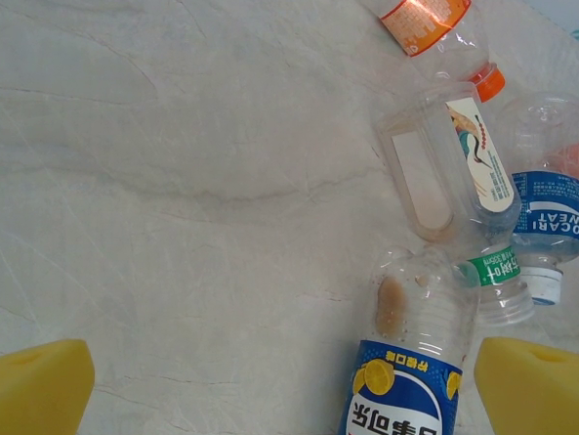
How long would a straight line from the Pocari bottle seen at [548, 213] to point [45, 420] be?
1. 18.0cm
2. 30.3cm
2
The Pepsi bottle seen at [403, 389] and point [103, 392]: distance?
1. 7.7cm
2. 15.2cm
2
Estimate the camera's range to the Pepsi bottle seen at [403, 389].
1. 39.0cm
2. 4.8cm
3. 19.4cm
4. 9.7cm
3
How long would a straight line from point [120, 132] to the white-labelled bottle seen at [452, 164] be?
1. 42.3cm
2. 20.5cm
2
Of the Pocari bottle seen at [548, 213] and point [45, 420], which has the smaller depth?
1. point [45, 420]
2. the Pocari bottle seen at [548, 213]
1
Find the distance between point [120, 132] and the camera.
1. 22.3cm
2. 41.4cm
1
